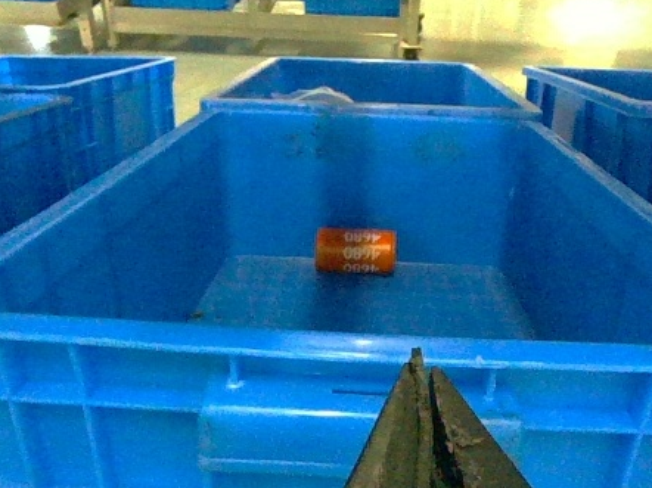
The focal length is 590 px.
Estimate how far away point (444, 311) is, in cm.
54.4
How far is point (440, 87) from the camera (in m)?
1.016
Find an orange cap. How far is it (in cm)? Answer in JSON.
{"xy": [354, 251], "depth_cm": 57.2}
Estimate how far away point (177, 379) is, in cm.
20.2
